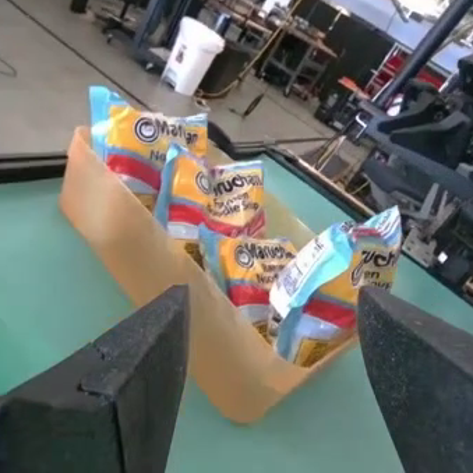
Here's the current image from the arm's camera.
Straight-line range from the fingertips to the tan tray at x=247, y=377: 7 inches.
